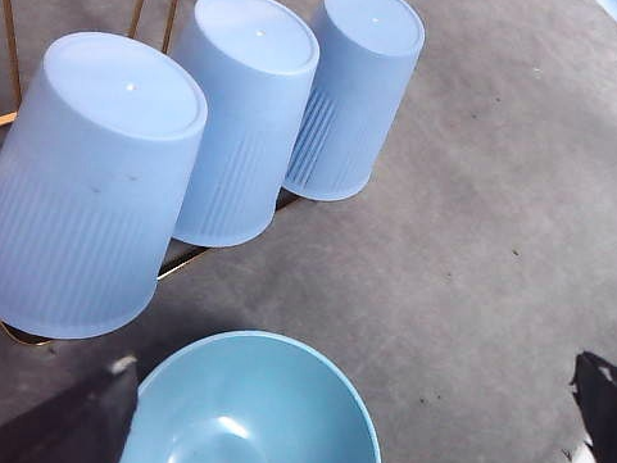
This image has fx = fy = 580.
Input: From what the wrist cam shows, up or down to be dead-on the tilted cup at (78,182)?
Output: up
Input: move needed by the fingertips to reach the bowl at (252,452), gripper frame
Output: left: 5.4 cm, down: 13.7 cm, forward: 13.4 cm
Input: How far across, left or right, is the tilted cup at (78,182) from the jaws?
Output: left: 9.9 cm
Input: Along the tool's pointing axis, how far past the tip is the tilted cup at (78,182)?
Output: 9.4 cm
